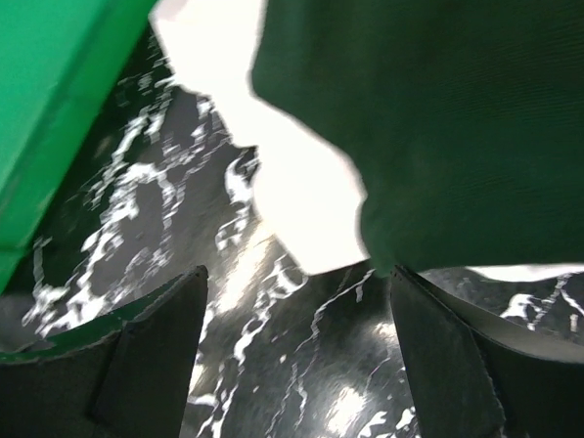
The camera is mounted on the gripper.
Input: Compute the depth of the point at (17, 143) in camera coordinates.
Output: Somewhere near 0.251 metres.
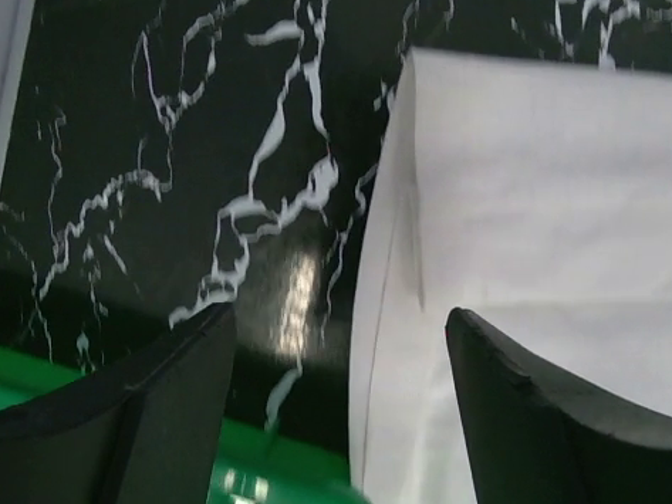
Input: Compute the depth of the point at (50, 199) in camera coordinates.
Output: Somewhere near 0.247 metres.
